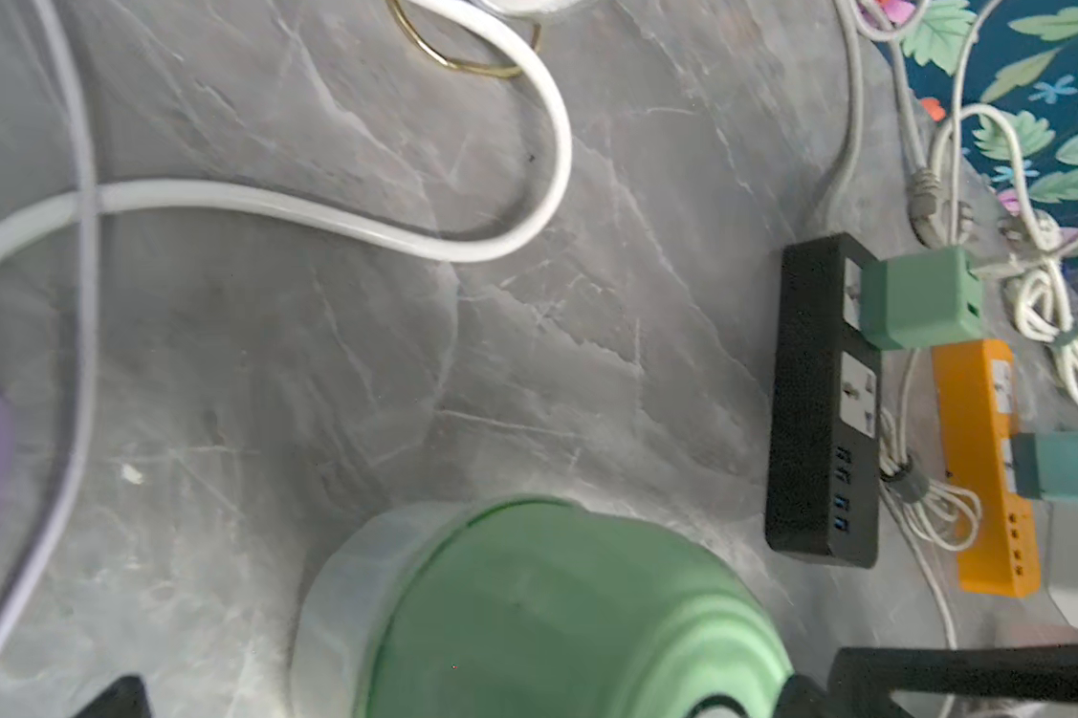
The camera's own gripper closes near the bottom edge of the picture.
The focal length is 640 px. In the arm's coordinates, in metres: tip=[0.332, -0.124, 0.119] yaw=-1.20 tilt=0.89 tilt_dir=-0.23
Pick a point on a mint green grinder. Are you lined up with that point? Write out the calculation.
Mint green grinder: pixel (560, 712)
Going straight down, the gripper lands at: (257, 614)
Error right in the picture ≈ 0.018 m
Error up in the picture ≈ -0.004 m
Picture right, in the arm's axes = (cos(yaw), sin(yaw)) = (cos(-1.20), sin(-1.20)) = (0.362, -0.932)
Picture up, in the arm's axes = (-sin(yaw), cos(yaw)) = (0.932, 0.362)
Move = error right × picture right + error up × picture up = 0.018 × (0.362, -0.932) + (-0.004) × (0.932, 0.362) = (0.003, -0.018) m
New position = tip + move = (0.332, -0.124) + (0.003, -0.018) = (0.335, -0.142) m
Length of the move = √(0.003² + (-0.018)²) = 0.018 m
Lined up (within 0.02 m)? 0.018 < 0.02, so yes
